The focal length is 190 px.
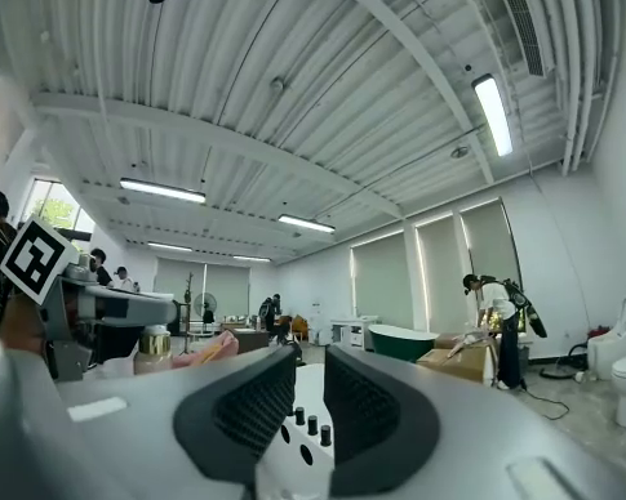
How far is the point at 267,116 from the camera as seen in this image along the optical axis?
5.480 ft

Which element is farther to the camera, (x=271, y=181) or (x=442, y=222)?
(x=442, y=222)

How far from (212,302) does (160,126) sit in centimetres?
523.7

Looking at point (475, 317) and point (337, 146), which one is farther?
point (475, 317)

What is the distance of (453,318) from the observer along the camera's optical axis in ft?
9.217

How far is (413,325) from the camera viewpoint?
10.696 feet

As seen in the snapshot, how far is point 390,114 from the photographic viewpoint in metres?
1.656

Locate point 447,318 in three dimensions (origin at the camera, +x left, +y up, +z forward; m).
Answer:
(-2.312, -1.185, 2.894)

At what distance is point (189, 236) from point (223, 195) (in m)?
2.444

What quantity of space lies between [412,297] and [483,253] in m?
1.451

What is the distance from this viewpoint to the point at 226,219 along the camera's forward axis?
11.571 feet

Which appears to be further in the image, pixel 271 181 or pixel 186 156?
pixel 271 181

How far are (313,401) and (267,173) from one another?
259.2 centimetres

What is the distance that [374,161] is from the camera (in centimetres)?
238.9

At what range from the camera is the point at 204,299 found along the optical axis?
5.426 metres

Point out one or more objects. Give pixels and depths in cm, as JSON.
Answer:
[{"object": "bathtub", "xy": [400, 343], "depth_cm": 276.9}]

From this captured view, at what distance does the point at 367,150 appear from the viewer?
2176 mm

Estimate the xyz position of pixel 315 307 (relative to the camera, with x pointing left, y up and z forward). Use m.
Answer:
(-0.072, -1.528, 5.055)
